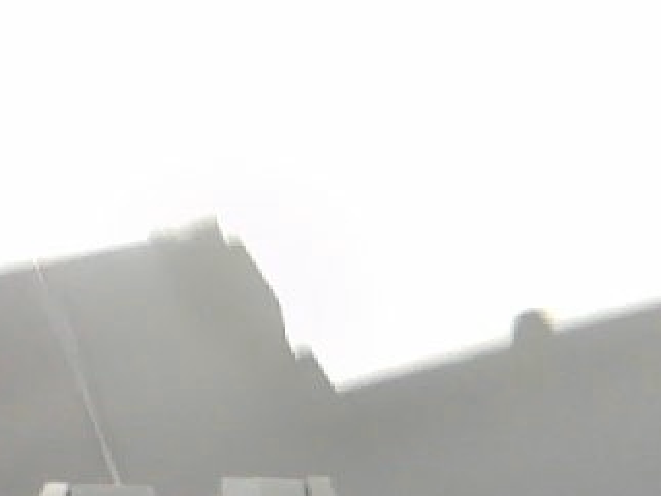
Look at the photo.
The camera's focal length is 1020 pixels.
[INFO] the spot at pixel (x=246, y=263) depth (from camera): 79.7 centimetres
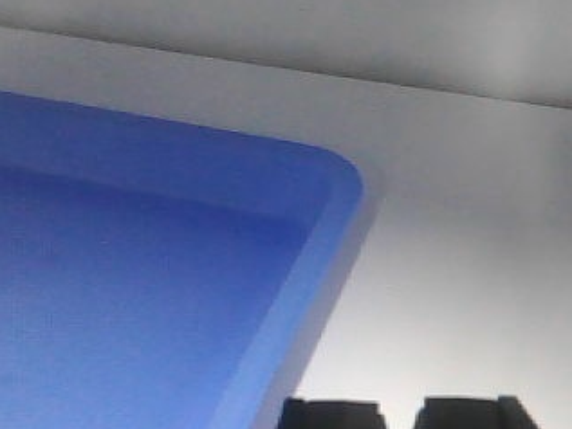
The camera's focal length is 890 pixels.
[INFO] the spot at pixel (x=479, y=15) depth (from camera): 51.2 centimetres
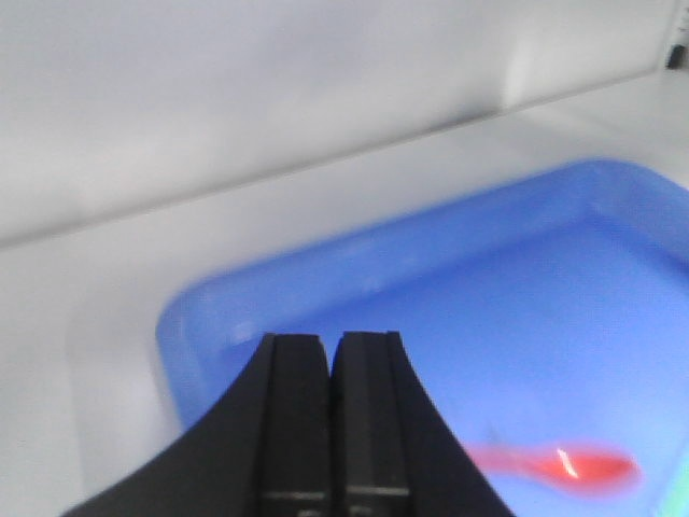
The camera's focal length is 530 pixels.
[INFO] the spot at pixel (x=540, y=265) depth (from camera): 32.4 centimetres
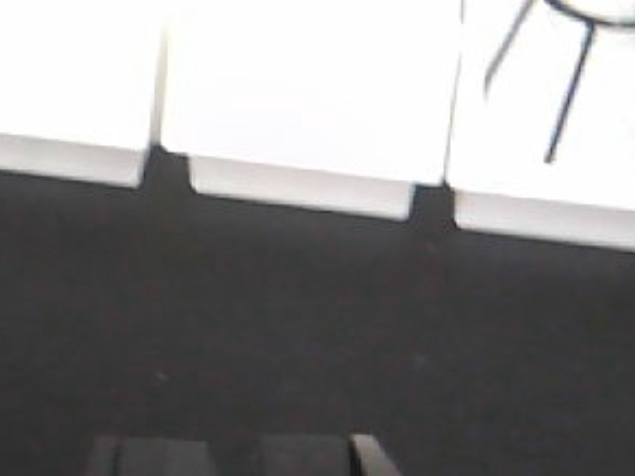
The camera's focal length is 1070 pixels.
[INFO] the spot at pixel (x=370, y=61) depth (from camera): 59.1 centimetres
